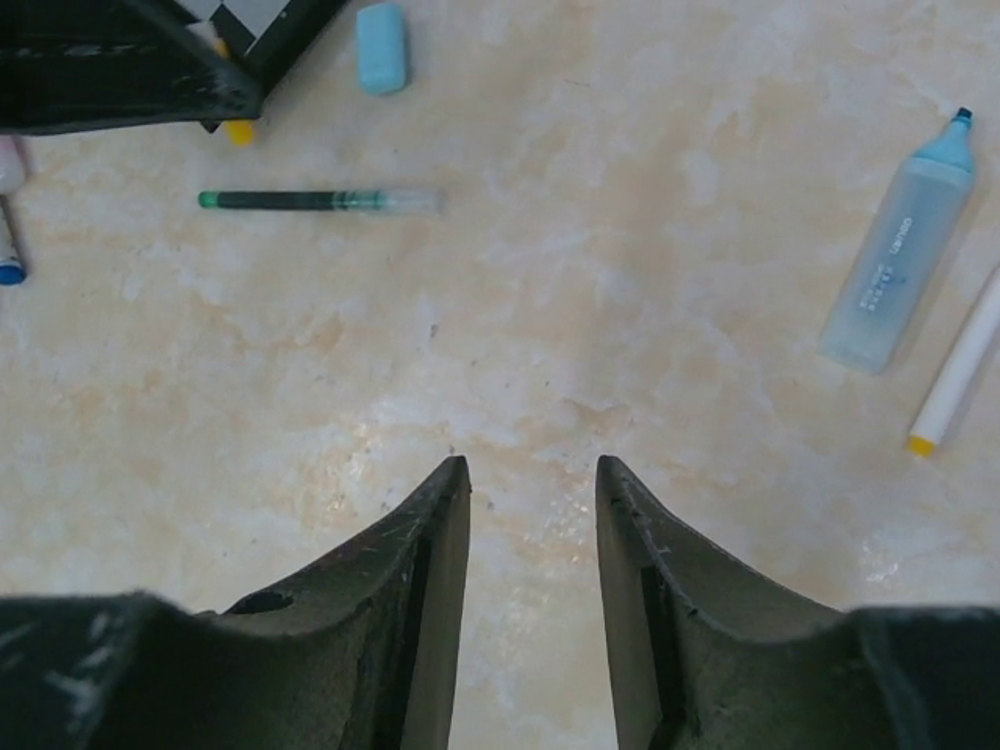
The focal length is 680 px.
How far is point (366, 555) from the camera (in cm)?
9.1
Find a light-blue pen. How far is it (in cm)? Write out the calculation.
Position in the image: (917, 217)
Edge pixels: (848, 365), (968, 111)
Span in pixels = √((968 − 848)² + (365 − 111)²) = 281 px
Physical span ≈ 10.2 cm
Depth = focal length × physical span / span in pixels = 680 × 10.2 / 281 = 24.7 cm
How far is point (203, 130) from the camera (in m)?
0.371
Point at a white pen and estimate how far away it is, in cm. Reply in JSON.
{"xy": [958, 371], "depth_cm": 23.6}
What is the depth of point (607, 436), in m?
0.280
